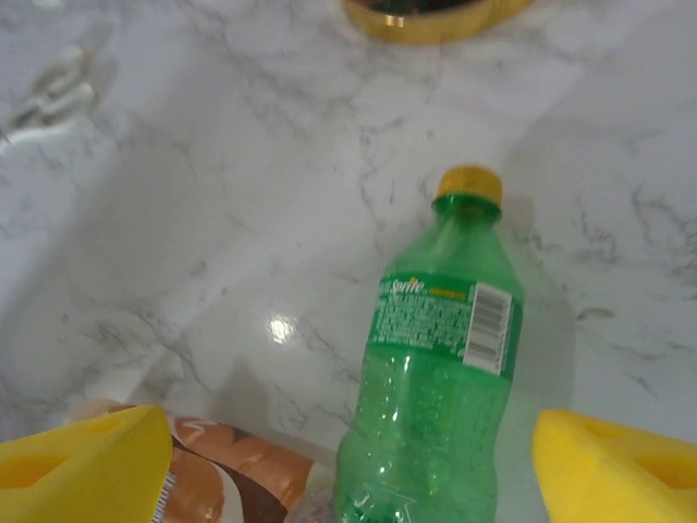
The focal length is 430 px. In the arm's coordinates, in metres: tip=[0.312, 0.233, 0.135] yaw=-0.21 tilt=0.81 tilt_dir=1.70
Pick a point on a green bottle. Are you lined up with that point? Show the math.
Green bottle: pixel (429, 436)
Going straight down, the gripper lands at: (414, 422)
Error right in the image ~ 0.005 m
Error up in the image ~ -0.004 m
Image right, in the arm's axes = (cos(yaw), sin(yaw)) = (cos(-0.21), sin(-0.21)) = (0.978, -0.208)
Image up, in the arm's axes = (-sin(yaw), cos(yaw)) = (0.208, 0.978)
Move = error right * image right + error up * image up = 0.005 * (0.978, -0.208) + (-0.004) * (0.208, 0.978) = (0.004, -0.005) m
New position = tip + move = (0.312, 0.233) + (0.004, -0.005) = (0.316, 0.228) m
Length of the move = sqrt(0.004**2 + (-0.005)**2) = 0.006 m
Lined up (within 0.02 m)? 0.006 < 0.02, so yes
